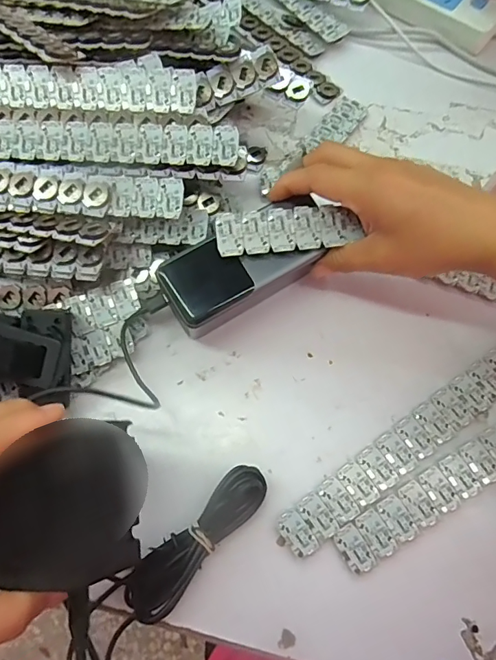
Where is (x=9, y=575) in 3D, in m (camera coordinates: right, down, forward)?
(-0.119, 0.123, 0.227)

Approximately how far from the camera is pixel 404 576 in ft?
0.997

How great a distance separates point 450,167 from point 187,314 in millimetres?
282

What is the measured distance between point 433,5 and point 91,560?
54.4 centimetres

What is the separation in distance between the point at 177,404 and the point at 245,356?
0.208ft

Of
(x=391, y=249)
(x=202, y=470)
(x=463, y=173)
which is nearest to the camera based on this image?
(x=391, y=249)

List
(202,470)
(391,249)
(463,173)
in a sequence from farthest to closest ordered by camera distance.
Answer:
(463,173)
(202,470)
(391,249)

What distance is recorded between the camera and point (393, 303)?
36.8 cm

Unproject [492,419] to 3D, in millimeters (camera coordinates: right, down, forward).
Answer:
(180, 66, 337)

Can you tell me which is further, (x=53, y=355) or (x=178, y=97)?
(x=178, y=97)

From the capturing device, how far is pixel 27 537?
232 millimetres

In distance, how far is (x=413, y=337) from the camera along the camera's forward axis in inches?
13.93

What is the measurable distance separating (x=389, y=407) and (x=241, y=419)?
4.39 inches

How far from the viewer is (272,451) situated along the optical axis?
335 millimetres

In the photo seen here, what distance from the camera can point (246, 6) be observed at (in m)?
0.460

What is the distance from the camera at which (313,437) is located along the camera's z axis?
338mm

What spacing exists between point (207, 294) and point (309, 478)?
5.92 inches

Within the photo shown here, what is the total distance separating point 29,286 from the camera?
1.134 feet

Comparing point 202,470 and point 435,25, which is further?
point 435,25

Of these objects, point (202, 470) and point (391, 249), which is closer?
point (391, 249)

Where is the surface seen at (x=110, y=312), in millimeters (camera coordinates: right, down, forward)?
(-104, -13, 346)

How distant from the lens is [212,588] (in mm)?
303

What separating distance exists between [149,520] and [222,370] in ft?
0.382
